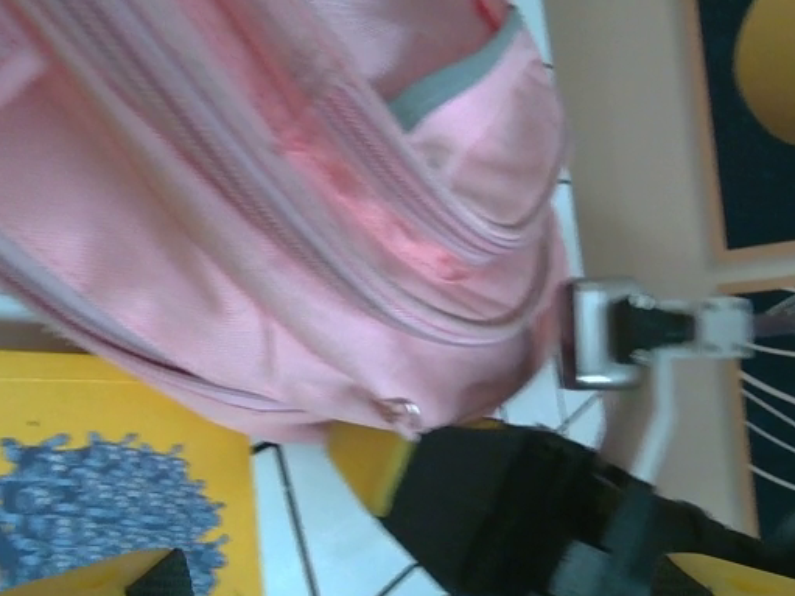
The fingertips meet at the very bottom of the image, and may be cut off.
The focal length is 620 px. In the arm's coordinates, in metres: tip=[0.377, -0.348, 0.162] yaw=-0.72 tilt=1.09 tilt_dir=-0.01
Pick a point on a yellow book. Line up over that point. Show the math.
Yellow book: pixel (59, 467)
Spot straight below the gripper: (34, 527)
Error right in the image ≈ 0.006 m
Error up in the image ≈ 0.016 m
Image right, in the arm's axes = (cos(yaw), sin(yaw)) = (cos(-0.72), sin(-0.72)) = (0.752, -0.659)
Image up, in the arm's axes = (-sin(yaw), cos(yaw)) = (0.659, 0.752)
Move = error right × image right + error up × image up = 0.006 × (0.752, -0.659) + 0.016 × (0.659, 0.752) = (0.015, 0.008) m
Goal = tip + move = (0.377, -0.348) + (0.015, 0.008) = (0.392, -0.340) m
Distance to move = √(0.015² + 0.008²) = 0.017 m
Lined up already (within 0.02 m)? 0.017 < 0.02, so yes
